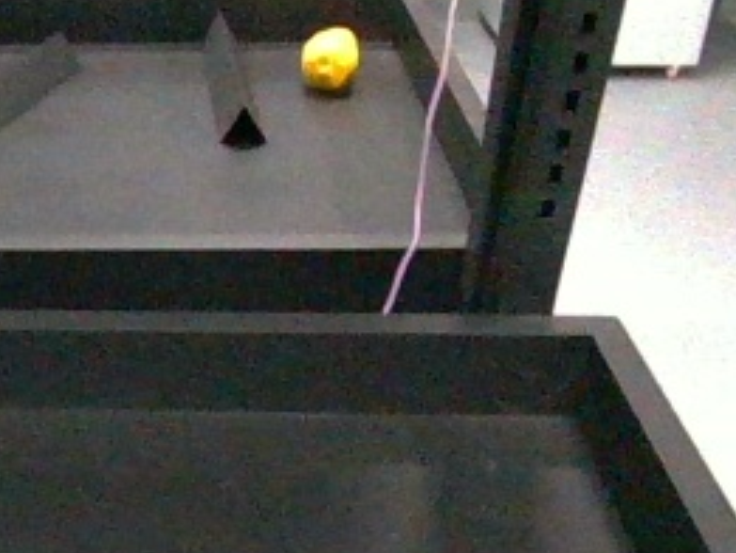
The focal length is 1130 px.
[request] Tell which is farther away: the point at (x=531, y=543) or the point at (x=52, y=57).
1: the point at (x=52, y=57)
2: the point at (x=531, y=543)
[reply] 1
[request] What is the distance between the camera and the point at (x=249, y=512)?
1: 306 centimeters
2: 73 centimeters
3: 118 centimeters
4: 190 centimeters
[reply] 2
[request] how far away is the point at (x=399, y=492) from the camera in this shot
1: 159 centimeters
2: 230 centimeters
3: 77 centimeters
4: 111 centimeters
[reply] 3
[request] What's the range from the camera to the point at (x=277, y=424)?
1: 46 centimeters
2: 146 centimeters
3: 26 centimeters
4: 82 centimeters
[reply] 4
[request] Estimate the true distance between the point at (x=249, y=512) and the point at (x=399, y=492).
1: 42 centimeters
2: 21 centimeters
3: 83 centimeters
4: 10 centimeters
[reply] 4
[request] What's the distance to the point at (x=540, y=29) from the camera position?
1: 126 centimeters
2: 205 centimeters
3: 77 centimeters
[reply] 3
[request] Guess how far the point at (x=396, y=545) is from the lens.
1: 72 centimeters
2: 19 centimeters
3: 37 centimeters
4: 141 centimeters
[reply] 1
[request] How far is the point at (x=540, y=29) from the point at (x=396, y=545)?
1: 66 centimeters
2: 127 centimeters
3: 34 centimeters
4: 244 centimeters
[reply] 3
